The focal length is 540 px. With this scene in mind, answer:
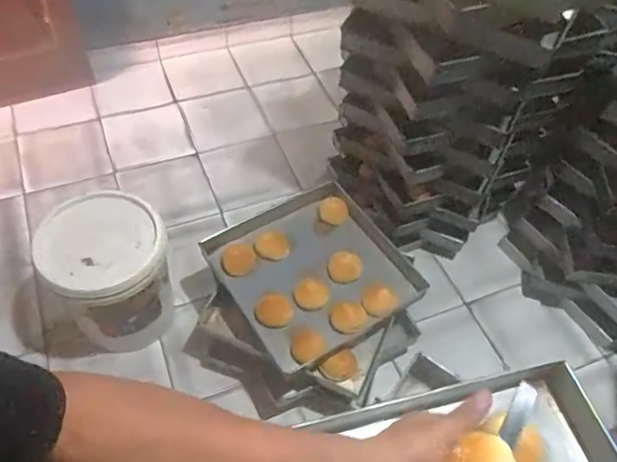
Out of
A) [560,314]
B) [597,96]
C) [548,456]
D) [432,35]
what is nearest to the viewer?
[548,456]

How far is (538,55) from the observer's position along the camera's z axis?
1.250 m

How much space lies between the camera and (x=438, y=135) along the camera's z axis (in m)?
1.405

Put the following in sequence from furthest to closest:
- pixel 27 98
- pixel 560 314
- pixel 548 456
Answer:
pixel 27 98 > pixel 560 314 > pixel 548 456

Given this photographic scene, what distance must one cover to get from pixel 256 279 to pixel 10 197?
39.18 inches

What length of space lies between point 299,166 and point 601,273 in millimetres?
1103

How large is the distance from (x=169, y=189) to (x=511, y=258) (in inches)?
47.62

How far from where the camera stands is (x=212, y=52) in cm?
245.0

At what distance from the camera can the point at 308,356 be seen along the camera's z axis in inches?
54.31

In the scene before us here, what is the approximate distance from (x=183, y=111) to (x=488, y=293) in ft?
4.649

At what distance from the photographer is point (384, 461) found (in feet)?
1.481

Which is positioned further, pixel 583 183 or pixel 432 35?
pixel 583 183

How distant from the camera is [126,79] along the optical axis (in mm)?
2276

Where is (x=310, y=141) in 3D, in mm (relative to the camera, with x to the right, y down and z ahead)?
(7, -354, 2136)

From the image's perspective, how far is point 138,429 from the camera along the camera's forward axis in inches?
15.20

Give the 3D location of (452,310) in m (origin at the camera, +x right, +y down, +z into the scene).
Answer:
(0.451, 0.248, 1.695)

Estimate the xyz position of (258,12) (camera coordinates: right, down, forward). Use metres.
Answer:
(-0.231, -1.004, 2.488)

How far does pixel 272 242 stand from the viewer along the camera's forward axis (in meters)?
1.577

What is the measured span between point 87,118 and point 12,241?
0.594 metres

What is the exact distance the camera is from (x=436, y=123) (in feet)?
4.556

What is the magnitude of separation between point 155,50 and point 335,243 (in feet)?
4.640

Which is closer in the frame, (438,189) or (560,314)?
(438,189)

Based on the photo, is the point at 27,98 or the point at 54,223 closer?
the point at 54,223
